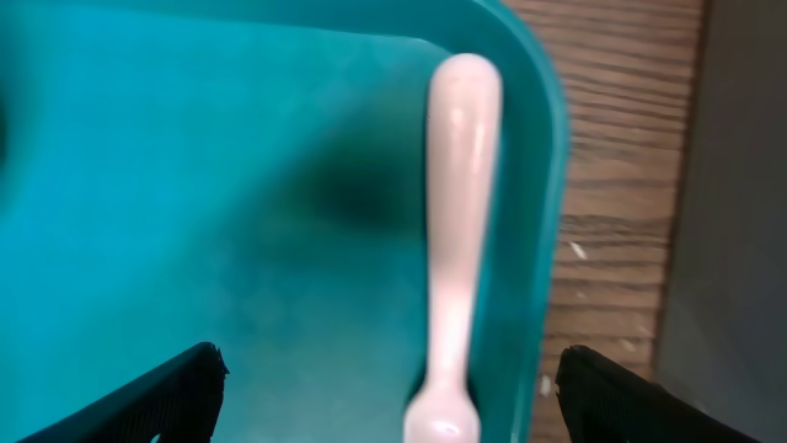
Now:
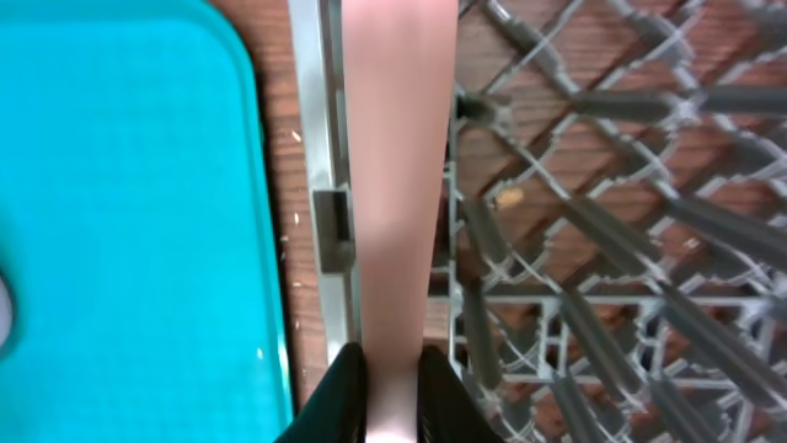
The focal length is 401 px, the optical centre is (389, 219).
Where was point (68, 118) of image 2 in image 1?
[169, 174]
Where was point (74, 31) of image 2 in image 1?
[226, 35]
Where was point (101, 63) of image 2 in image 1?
[259, 91]
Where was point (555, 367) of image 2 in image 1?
out of view
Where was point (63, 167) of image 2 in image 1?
[132, 256]
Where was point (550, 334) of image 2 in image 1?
out of view
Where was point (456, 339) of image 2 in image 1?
out of view
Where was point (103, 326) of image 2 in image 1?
out of view
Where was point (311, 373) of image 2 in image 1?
out of view
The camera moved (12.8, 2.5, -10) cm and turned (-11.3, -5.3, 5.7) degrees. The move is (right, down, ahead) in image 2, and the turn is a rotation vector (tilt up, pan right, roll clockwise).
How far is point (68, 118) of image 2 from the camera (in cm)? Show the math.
Same point in image 1: (169, 174)
Lens distortion: small
With the camera's turn undone = (169, 174) rotated by (11.3, 5.3, -5.7) degrees = (201, 116)
Parallax in x = 201 − 68 = 133 px
Pixels from centre = 201 − 389 = -188 px
Depth = (focal length × move right − pixels from centre × move ahead) ÷ parallax = (401 × 12.8 − (-188) × (-10)) ÷ 133 = (5132.8 − 1880) ÷ 133 = 3252.8 ÷ 133 = 24.5 cm
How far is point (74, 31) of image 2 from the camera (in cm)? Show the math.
Same point in image 1: (226, 35)
Lens distortion: small
With the camera's turn undone = (226, 35) rotated by (11.3, 5.3, -5.7) degrees = (229, -45)
Parallax in x = 229 − 74 = 155 px
Pixels from centre = 229 − 389 = -160 px
Depth = (focal length × move right − pixels from centre × move ahead) ÷ parallax = (401 × 12.8 − (-160) × (-10)) ÷ 155 = (5132.8 − 1600) ÷ 155 = 3532.8 ÷ 155 = 22.8 cm
